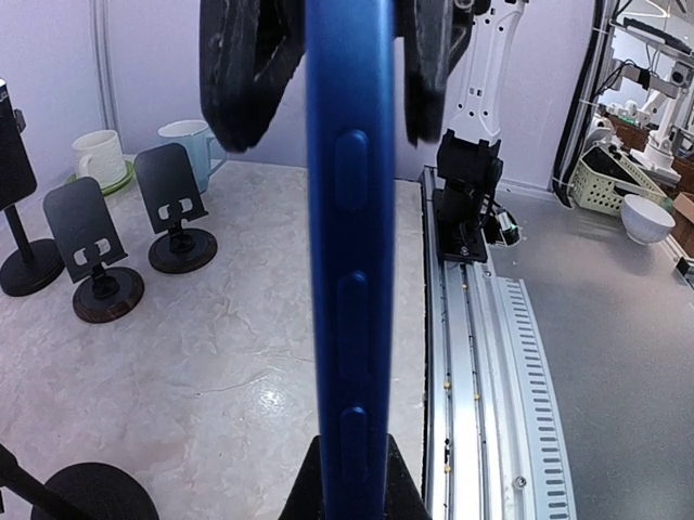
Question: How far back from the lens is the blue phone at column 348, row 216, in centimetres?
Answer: 4.8cm

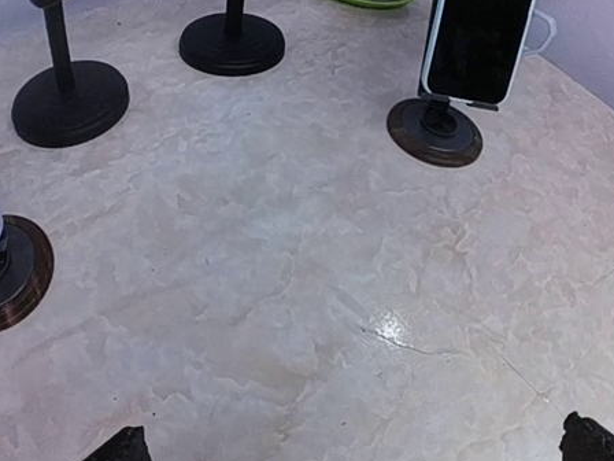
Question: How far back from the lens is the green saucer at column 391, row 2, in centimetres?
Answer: 58.4cm

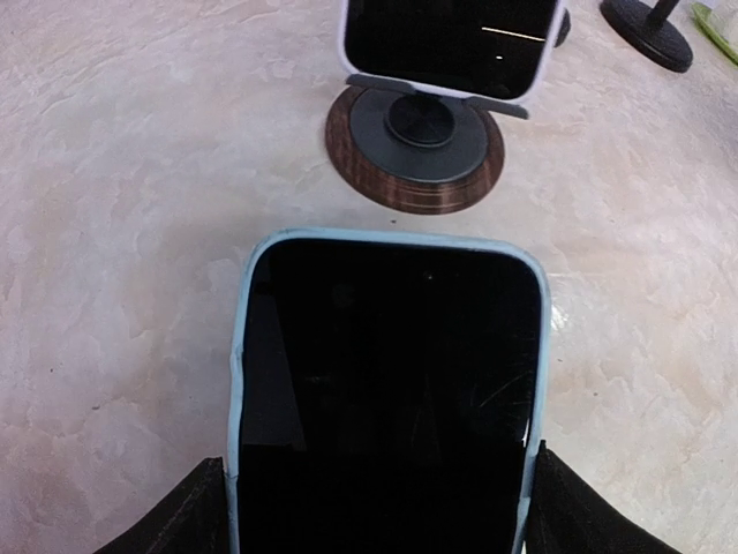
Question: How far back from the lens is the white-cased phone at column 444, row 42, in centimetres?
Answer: 12.2cm

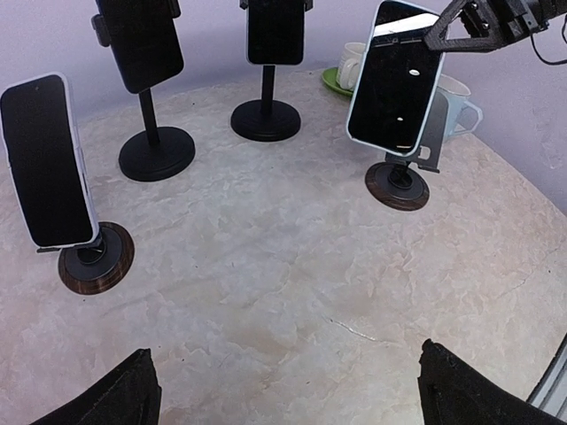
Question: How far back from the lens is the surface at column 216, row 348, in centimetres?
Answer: 25.1cm

